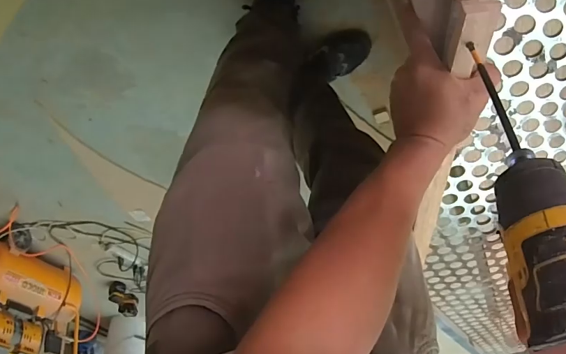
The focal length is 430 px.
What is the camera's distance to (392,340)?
44.5 cm

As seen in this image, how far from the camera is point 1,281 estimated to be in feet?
4.81

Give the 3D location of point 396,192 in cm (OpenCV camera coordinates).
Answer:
(9.3, 1.2, 34.5)

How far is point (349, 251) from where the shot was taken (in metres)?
0.30

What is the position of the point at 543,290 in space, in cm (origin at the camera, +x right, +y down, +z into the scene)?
(13.9, 5.8, 19.3)

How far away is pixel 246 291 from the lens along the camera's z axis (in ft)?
1.28

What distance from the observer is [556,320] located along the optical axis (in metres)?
0.18

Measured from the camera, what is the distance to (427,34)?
38.8cm

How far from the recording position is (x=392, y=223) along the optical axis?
327 millimetres

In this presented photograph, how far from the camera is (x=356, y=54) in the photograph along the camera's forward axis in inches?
39.88

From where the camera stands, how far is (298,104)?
0.88 m
